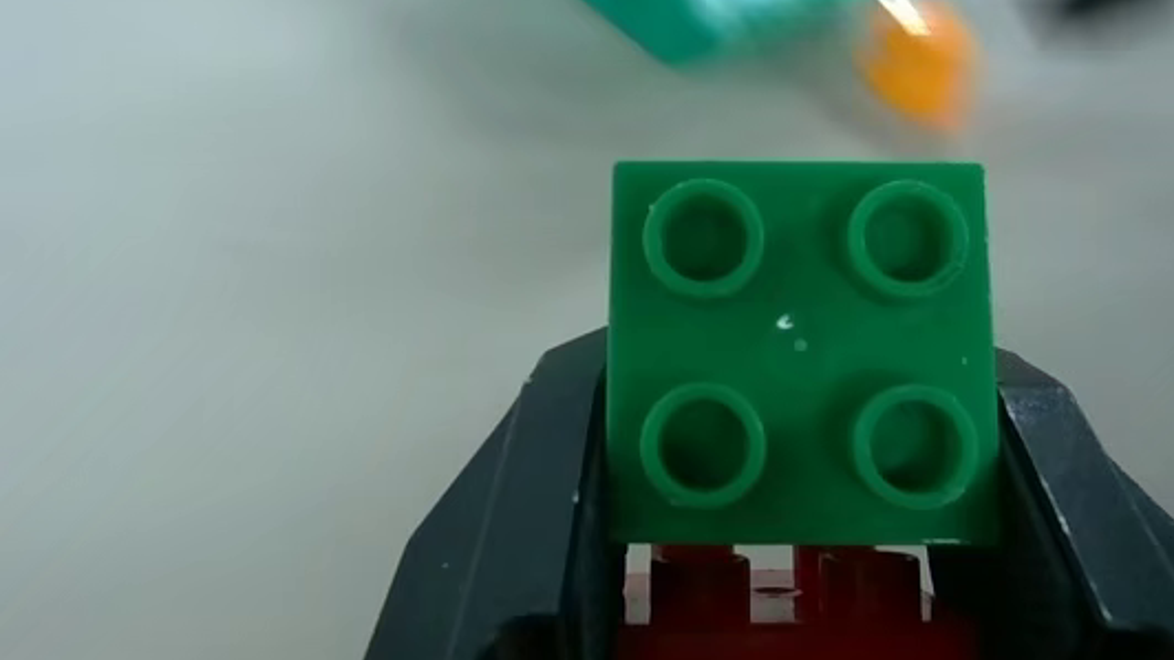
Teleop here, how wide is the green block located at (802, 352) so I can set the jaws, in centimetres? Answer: 3.2 cm
